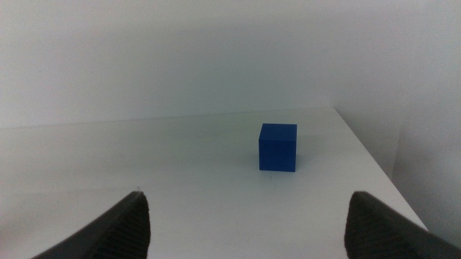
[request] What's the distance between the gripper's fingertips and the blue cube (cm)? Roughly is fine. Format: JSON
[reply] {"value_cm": 33}
